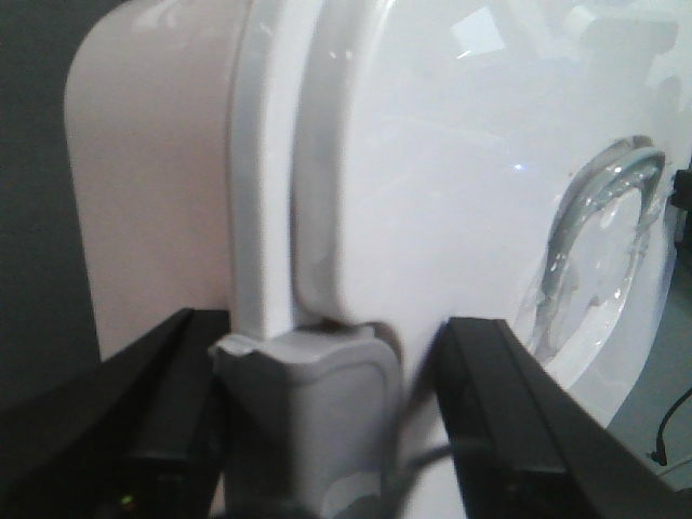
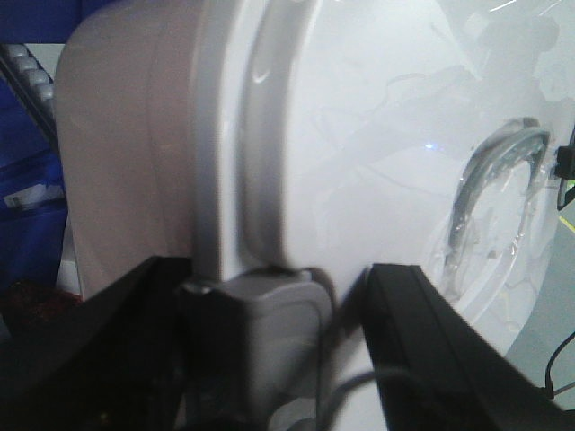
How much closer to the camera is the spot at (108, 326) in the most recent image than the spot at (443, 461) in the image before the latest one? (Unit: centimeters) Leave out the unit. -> 6.9
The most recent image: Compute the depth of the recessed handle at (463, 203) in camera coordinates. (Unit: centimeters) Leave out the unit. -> 14.8
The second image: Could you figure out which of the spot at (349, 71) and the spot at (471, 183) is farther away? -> spot at (471, 183)
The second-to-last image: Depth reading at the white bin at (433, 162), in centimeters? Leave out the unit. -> 9.9
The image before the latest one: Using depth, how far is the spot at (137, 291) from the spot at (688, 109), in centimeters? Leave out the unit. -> 21.6
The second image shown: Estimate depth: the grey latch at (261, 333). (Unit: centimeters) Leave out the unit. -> 8.5
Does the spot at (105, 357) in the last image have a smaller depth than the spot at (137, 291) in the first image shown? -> yes
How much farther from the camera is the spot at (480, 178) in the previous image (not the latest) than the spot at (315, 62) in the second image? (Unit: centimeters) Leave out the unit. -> 2.9
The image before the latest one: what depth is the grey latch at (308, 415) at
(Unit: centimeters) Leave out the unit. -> 8.5
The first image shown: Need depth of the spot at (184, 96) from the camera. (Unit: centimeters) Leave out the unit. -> 8.9
